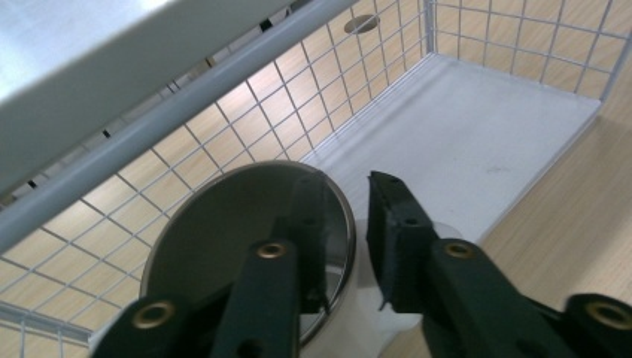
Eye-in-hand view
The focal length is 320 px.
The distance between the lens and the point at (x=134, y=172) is 0.38 m.
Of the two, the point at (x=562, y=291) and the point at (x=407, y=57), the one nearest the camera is the point at (x=562, y=291).
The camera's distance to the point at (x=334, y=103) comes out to 0.34 m.
